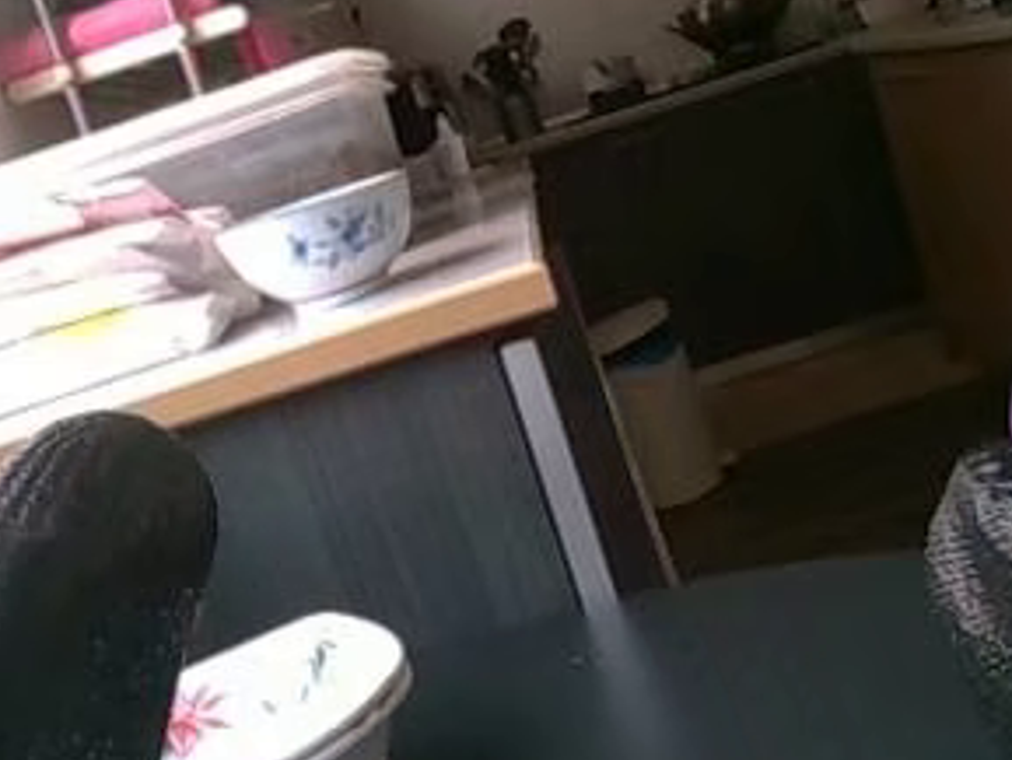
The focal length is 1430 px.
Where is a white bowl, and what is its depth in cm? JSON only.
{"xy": [323, 246], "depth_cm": 81.1}
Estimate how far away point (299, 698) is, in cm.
60.9
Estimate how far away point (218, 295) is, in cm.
86.0
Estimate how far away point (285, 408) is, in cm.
76.7
